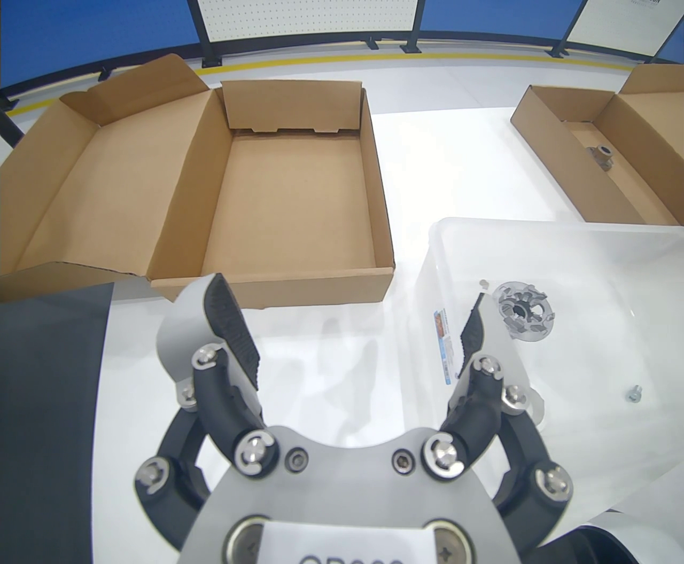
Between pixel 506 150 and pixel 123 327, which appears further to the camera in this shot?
pixel 506 150

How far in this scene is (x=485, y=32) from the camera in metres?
1.530

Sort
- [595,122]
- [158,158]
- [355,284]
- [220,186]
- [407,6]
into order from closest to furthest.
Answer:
[355,284] → [158,158] → [220,186] → [595,122] → [407,6]

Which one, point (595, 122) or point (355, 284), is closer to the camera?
point (355, 284)

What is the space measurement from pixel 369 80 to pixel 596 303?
1.569m

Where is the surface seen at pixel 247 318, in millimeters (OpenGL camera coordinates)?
(-94, -37, -275)

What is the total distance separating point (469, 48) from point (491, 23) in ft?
0.593

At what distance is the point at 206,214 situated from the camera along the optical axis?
0.318 meters

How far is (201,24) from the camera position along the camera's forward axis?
1.226m

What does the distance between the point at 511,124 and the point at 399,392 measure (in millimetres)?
508

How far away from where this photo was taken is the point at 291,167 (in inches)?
14.80

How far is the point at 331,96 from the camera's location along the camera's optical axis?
36.5 centimetres

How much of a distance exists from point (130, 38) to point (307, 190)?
1766 mm

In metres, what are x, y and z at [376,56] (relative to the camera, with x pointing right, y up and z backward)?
(0.251, 1.368, -1.479)

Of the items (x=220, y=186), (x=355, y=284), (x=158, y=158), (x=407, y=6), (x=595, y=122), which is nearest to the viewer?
(x=355, y=284)

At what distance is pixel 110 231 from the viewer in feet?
0.840

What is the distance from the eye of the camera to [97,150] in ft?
1.107

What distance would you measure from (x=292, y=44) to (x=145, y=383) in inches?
75.60

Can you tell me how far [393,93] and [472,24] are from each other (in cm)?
86.4

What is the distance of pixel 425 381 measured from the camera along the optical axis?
0.813 feet

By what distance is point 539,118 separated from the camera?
0.382 meters

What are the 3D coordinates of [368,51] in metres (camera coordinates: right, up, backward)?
(0.209, 1.426, -1.502)

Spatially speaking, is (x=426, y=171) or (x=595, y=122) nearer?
(x=426, y=171)
